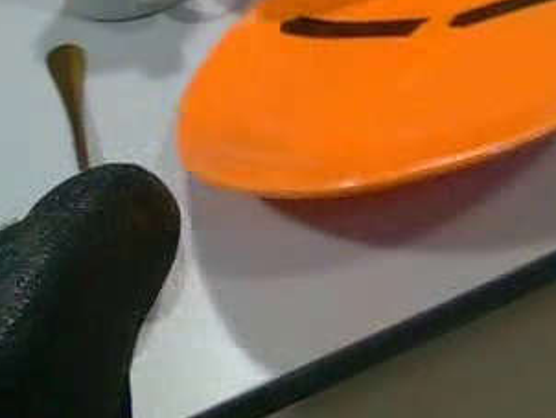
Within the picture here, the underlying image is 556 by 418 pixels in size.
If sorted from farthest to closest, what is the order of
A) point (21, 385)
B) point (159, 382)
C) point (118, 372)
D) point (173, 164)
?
point (173, 164)
point (159, 382)
point (118, 372)
point (21, 385)

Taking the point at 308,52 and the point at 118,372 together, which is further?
the point at 308,52

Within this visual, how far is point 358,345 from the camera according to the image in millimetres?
235

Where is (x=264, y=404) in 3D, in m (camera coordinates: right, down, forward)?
(-0.004, 0.059, 0.235)

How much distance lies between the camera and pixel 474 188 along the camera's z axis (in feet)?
0.878

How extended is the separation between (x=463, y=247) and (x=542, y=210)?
0.104 feet

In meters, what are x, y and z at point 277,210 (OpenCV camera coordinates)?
(-0.001, 0.001, 0.278)

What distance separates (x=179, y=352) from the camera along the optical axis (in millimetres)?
245

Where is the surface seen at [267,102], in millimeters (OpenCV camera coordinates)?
(-5, -43, 302)

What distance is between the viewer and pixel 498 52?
277mm

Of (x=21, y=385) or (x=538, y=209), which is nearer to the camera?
(x=21, y=385)

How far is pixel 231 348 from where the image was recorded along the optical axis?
0.242 m

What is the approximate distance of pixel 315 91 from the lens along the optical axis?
30.4 cm

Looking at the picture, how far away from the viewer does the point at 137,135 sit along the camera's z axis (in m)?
0.324

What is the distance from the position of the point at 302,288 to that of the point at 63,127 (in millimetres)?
145

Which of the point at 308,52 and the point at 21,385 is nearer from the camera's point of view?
the point at 21,385

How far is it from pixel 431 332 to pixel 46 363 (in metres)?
0.187

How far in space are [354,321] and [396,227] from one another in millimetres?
40

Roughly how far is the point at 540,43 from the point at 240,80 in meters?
0.123

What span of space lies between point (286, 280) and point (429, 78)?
97 millimetres

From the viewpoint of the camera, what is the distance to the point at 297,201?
279 mm

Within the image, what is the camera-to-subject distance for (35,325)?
0.223 ft

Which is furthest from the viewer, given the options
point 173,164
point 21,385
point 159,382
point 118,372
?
point 173,164
